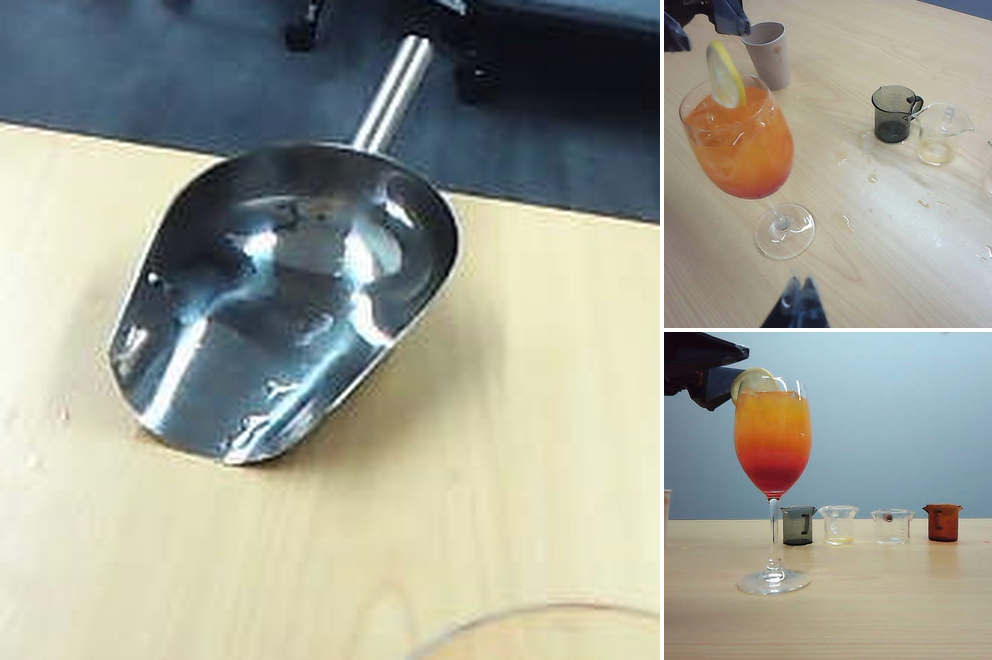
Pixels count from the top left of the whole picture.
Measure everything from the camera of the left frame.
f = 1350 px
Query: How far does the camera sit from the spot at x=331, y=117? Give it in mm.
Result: 2721 millimetres.
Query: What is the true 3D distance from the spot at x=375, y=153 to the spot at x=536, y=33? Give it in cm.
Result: 263.9 centimetres.
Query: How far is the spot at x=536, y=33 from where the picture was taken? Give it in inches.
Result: 123.7 inches.
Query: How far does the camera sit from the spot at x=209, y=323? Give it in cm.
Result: 56.3 centimetres.
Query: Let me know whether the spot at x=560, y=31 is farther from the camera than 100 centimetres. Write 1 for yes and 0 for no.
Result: 1
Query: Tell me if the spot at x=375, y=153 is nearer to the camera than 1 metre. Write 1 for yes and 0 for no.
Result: 1
